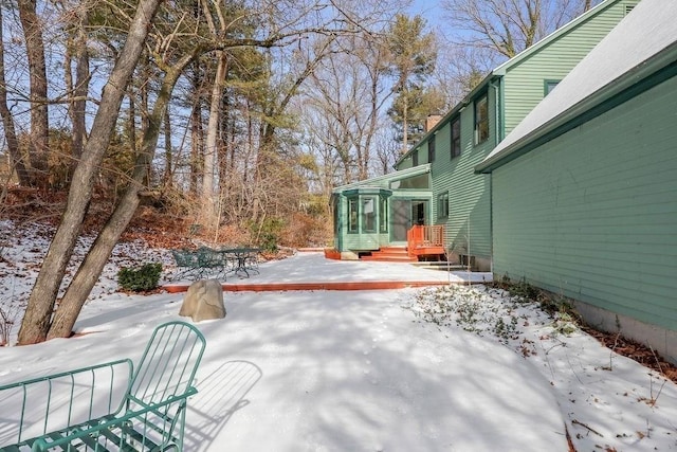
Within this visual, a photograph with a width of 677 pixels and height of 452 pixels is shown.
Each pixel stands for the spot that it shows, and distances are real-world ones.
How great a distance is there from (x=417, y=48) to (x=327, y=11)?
21.7 meters

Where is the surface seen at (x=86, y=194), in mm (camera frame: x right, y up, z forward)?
(-3598, 453, 4957)

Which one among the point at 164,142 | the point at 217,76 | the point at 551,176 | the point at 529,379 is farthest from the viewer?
the point at 164,142

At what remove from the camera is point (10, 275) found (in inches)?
305

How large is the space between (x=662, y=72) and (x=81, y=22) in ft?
26.1

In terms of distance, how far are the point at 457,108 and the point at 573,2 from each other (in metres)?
14.5

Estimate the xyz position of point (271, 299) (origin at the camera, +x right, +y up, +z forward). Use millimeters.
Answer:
(-1387, -1507, 7176)

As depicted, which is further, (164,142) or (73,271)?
(164,142)

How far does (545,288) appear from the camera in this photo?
644 centimetres

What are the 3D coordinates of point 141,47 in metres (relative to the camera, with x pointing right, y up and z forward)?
(-2.92, 2.65, 5.15)

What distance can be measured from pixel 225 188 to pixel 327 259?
219 inches

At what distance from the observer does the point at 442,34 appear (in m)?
22.7

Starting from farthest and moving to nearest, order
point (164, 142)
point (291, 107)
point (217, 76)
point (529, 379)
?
point (291, 107)
point (164, 142)
point (217, 76)
point (529, 379)

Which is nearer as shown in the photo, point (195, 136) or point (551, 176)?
point (551, 176)

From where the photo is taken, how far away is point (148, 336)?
487 cm

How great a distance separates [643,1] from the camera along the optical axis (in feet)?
23.1

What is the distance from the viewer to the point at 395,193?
1527 cm

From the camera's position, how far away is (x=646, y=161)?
13.7ft

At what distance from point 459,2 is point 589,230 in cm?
2062

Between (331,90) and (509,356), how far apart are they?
26.9m

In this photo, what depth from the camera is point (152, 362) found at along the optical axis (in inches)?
160

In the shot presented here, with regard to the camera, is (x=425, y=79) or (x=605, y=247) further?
(x=425, y=79)

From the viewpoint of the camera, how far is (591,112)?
5.02 m
